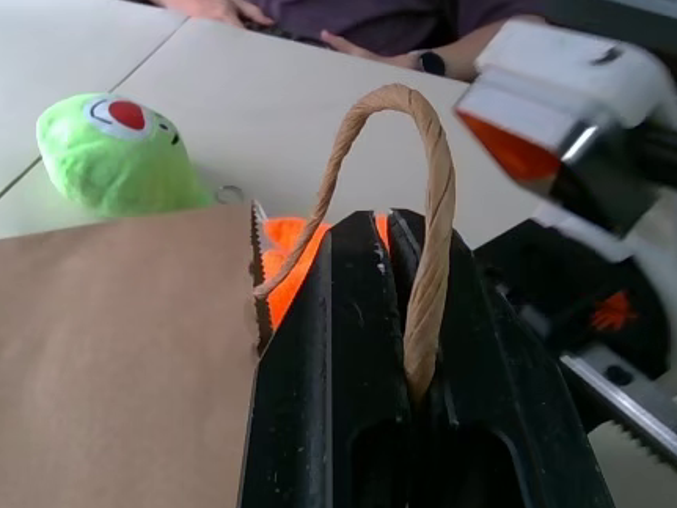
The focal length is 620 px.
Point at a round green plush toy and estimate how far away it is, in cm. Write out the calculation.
Location: (115, 156)
Edges: (45, 162), (182, 146)
Apparent size = √((182 − 45)² + (162 − 146)²) = 138 px
Real size ≈ 7.2 cm
Depth = focal length × real size ÷ apparent size = 620 × 7.2 ÷ 138 = 32.3 cm
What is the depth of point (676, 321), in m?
0.17
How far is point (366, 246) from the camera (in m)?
0.08
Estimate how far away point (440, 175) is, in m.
0.07
